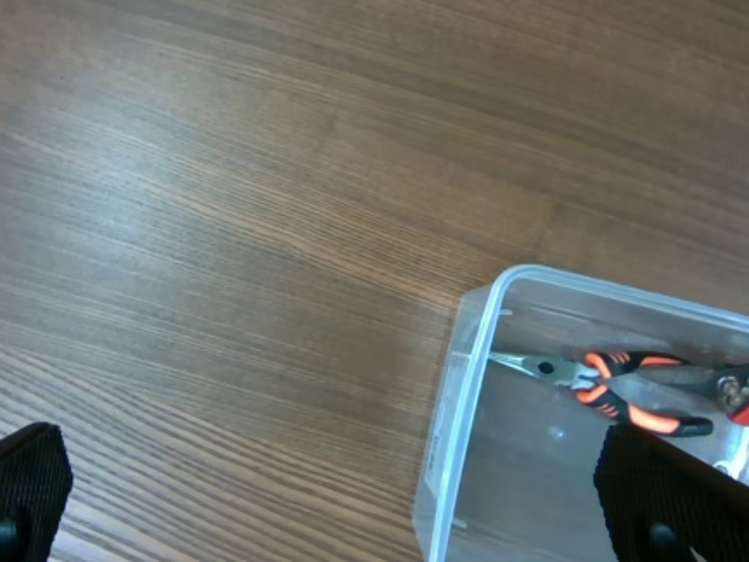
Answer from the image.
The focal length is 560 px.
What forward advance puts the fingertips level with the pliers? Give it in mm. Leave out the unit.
214
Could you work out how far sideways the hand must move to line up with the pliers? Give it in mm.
right: 261
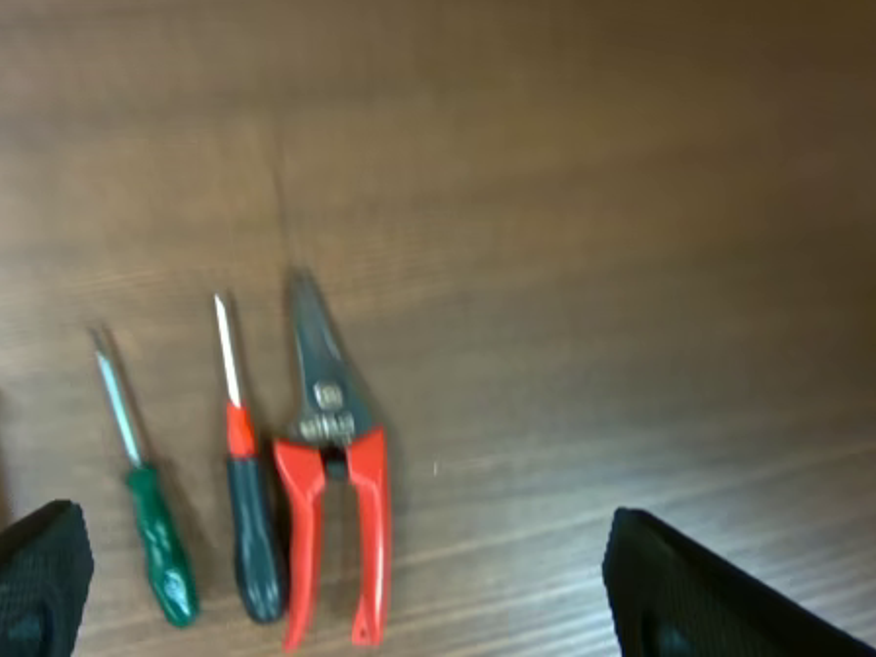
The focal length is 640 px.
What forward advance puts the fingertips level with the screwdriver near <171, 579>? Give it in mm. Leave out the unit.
126
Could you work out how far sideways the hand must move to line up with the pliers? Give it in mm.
left: 7
